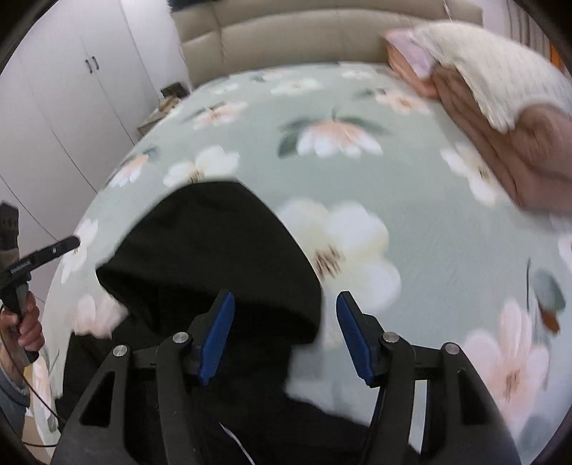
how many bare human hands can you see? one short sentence There is one hand in view.
What is the distance between the camera and the spot at pixel (379, 88)? [mm] 589 millimeters
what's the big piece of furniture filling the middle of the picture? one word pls Bed
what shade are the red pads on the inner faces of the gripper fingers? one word Blue
Which one is more in the foreground, the spot at pixel (373, 219) or the spot at pixel (337, 114)? The spot at pixel (373, 219)
Out of the black hooded garment at (214, 258) and the bed at (446, 250), which is closer in? The black hooded garment
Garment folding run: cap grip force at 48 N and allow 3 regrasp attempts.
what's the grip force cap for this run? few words 48 N max
